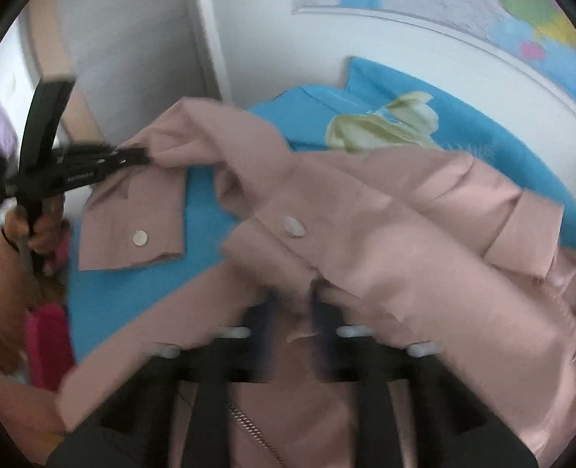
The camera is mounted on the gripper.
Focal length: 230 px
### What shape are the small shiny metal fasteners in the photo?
Round

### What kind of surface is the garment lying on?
Blue patterned fabric

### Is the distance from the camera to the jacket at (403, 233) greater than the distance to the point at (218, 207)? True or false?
False.

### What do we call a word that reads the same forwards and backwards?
A palindrome

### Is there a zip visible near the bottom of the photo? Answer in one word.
Yes

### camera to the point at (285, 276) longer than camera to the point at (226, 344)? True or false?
True.

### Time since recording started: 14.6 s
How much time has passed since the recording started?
14.6 seconds have passed since the recording started.

